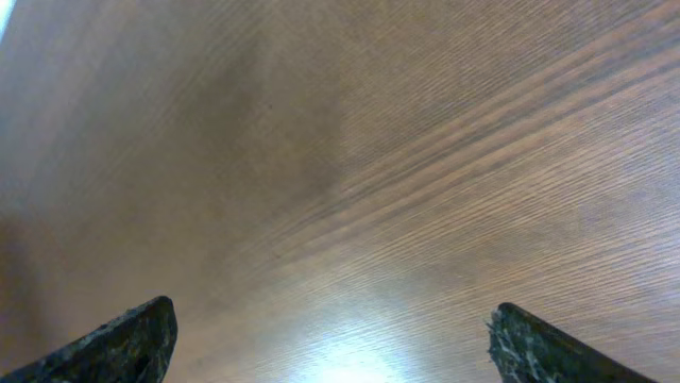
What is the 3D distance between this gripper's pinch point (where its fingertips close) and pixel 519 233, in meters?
0.150

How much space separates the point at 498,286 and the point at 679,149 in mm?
112

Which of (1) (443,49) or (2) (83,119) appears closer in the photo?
(1) (443,49)

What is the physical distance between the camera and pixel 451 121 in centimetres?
20.5

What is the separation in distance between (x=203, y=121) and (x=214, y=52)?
58mm

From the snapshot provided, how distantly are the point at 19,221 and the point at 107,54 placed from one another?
0.340 meters

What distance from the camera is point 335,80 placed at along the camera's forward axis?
0.234 meters

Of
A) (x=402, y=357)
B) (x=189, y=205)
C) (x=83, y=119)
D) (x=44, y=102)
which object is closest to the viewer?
(x=402, y=357)

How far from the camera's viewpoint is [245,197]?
0.953ft

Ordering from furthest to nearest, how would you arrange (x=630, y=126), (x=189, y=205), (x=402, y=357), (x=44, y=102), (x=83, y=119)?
1. (x=44, y=102)
2. (x=83, y=119)
3. (x=189, y=205)
4. (x=402, y=357)
5. (x=630, y=126)

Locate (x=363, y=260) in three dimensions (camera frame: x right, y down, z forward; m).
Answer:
(0.020, 0.050, 0.251)

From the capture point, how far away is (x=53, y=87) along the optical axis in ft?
1.289

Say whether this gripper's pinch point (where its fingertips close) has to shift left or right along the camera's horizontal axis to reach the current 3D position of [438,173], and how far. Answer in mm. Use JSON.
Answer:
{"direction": "right", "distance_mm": 63}

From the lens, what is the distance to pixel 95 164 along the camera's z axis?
0.384 m

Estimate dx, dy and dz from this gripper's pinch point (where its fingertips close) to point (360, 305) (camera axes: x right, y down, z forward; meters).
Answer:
(0.018, 0.052, 0.165)

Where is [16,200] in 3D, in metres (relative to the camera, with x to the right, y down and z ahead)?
(-0.462, 0.014, 0.493)

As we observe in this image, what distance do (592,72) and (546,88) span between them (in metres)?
0.020

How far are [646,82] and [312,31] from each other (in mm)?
187

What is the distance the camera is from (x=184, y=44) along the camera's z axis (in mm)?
290

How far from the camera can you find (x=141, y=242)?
0.372 metres

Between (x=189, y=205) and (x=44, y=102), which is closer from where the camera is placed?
(x=189, y=205)

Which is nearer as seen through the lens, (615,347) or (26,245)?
(615,347)

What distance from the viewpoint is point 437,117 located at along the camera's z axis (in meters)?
0.208

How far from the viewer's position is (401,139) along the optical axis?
0.221 meters

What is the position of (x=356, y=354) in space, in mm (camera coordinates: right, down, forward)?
(15, 129, 271)

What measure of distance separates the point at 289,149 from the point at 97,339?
20.4 cm

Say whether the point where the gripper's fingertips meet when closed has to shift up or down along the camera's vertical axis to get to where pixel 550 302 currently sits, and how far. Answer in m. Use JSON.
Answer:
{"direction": "down", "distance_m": 0.031}
